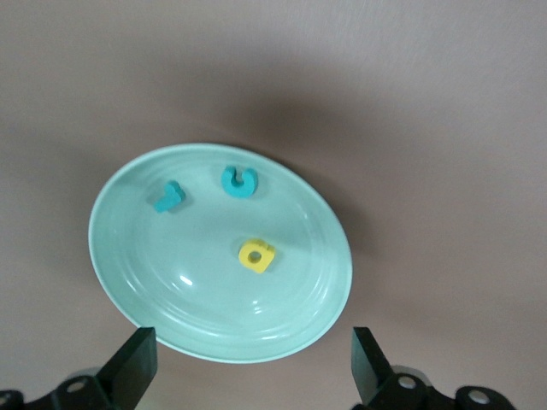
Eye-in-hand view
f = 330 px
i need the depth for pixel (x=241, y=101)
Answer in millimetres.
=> 213 millimetres.
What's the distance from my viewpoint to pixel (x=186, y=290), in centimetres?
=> 28 centimetres.
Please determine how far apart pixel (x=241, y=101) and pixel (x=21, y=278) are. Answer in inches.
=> 11 inches.
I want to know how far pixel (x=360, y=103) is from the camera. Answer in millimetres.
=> 207 millimetres.
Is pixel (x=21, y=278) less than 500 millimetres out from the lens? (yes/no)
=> Yes.
